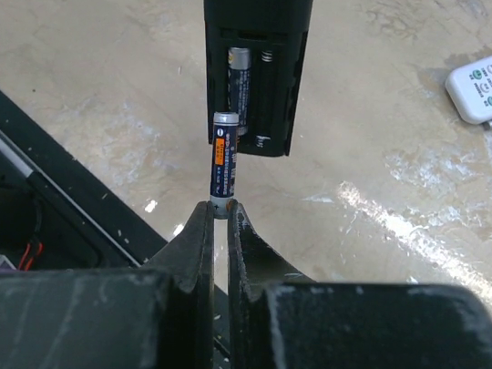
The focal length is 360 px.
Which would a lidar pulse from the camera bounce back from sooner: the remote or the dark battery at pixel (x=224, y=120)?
the dark battery

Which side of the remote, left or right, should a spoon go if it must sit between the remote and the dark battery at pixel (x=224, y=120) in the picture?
left

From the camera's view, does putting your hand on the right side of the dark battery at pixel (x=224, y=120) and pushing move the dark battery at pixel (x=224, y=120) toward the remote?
no

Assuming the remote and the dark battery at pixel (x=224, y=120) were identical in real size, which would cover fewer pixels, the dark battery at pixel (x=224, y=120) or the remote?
the remote

